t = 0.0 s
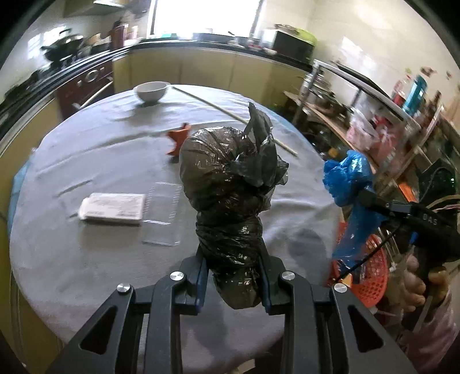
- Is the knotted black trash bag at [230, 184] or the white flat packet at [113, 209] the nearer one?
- the knotted black trash bag
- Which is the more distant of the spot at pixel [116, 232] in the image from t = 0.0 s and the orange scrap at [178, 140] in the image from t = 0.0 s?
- the orange scrap at [178, 140] in the image from t = 0.0 s
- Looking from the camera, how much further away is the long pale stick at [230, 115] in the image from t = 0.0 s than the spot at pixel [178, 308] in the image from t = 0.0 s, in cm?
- 43.1 centimeters
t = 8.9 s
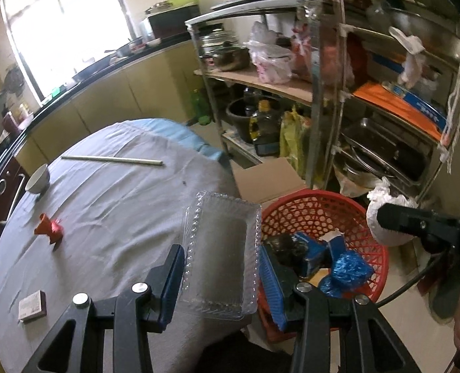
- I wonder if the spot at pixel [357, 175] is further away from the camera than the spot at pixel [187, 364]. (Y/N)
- Y
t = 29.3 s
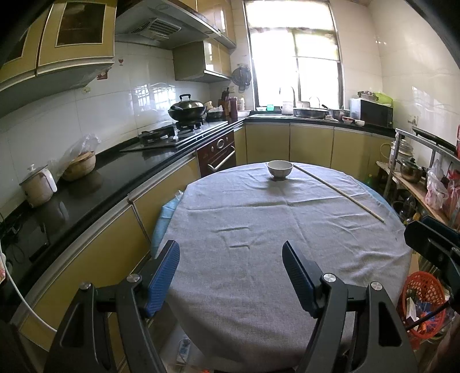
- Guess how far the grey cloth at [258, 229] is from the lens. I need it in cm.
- 48.6 centimeters
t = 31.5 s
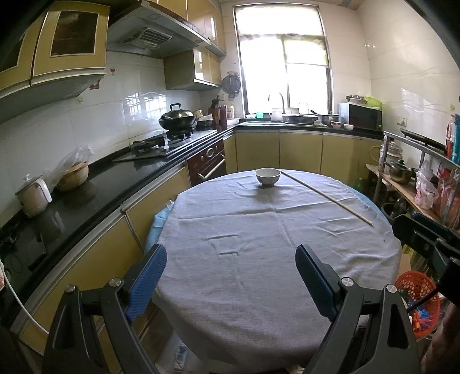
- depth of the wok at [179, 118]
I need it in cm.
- 115.1 centimeters
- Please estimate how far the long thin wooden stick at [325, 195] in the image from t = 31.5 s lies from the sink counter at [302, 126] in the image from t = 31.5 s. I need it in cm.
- 105.8 centimeters
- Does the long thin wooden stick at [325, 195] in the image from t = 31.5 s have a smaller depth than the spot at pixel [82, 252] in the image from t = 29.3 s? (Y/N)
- N
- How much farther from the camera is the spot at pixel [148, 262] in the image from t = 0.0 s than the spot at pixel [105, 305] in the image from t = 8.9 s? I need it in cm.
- 14.8 centimeters
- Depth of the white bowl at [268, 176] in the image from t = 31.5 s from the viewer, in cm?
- 80.4 centimeters
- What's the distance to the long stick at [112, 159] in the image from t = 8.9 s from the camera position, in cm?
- 45.3 centimeters
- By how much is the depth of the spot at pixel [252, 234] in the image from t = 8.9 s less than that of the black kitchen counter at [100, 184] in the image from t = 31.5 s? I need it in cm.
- 43.6 centimeters
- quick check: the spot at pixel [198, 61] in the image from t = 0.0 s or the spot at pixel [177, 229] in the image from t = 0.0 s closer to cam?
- the spot at pixel [177, 229] in the image from t = 0.0 s
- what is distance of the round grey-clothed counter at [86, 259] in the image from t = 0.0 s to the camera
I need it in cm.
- 18.2 centimeters
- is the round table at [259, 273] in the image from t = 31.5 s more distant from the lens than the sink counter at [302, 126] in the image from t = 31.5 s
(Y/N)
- N
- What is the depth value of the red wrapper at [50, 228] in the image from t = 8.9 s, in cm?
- 28.0 centimeters
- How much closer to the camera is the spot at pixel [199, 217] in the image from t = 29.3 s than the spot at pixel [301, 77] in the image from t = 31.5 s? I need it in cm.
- 113.4 centimeters
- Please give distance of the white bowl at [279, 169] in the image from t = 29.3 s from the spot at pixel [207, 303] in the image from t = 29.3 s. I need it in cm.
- 57.7 centimeters
